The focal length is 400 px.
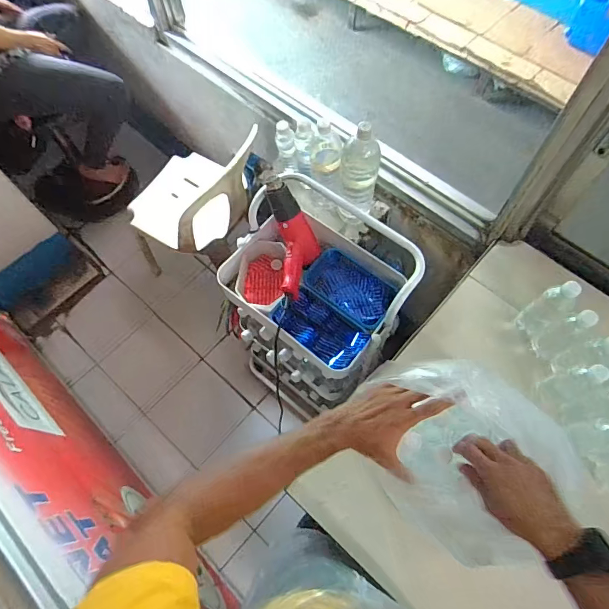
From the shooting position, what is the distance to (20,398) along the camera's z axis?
1.104m

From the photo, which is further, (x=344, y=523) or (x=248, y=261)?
(x=248, y=261)

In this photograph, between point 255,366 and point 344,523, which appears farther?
point 255,366

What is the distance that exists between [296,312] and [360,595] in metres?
0.583

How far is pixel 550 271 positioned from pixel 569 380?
0.241m

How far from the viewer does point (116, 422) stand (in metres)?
1.533

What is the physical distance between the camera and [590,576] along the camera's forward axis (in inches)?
15.75

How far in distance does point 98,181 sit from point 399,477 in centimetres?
193.3

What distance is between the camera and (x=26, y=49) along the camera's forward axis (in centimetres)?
145.1

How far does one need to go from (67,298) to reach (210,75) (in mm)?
1106

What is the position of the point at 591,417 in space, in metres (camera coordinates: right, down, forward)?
(0.506, 0.199, 0.679)

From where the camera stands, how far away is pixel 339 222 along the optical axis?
111.2cm

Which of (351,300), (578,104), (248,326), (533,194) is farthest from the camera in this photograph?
(248,326)

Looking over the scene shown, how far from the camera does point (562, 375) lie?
0.704 m

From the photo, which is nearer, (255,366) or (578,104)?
(578,104)

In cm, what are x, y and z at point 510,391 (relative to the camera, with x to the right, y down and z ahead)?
(42.7, 18.0, 80.7)

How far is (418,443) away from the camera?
1.937ft

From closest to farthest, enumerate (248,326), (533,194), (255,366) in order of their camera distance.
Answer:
(533,194) → (248,326) → (255,366)

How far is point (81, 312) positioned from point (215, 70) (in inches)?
44.29

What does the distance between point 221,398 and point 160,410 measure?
23.6cm

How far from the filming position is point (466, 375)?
511mm

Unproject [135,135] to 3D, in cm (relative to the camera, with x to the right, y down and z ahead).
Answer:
(-78.0, -78.3, 197.2)

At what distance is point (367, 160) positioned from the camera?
921mm
